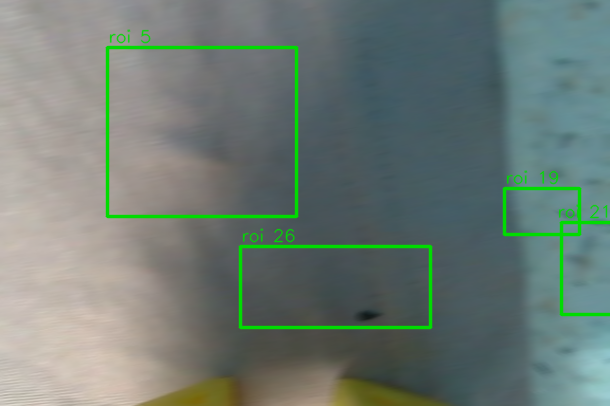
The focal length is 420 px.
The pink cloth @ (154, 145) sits 7.8 cm from the camera.
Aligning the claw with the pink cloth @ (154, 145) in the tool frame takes 2.6 cm to the left and 5.4 cm up.
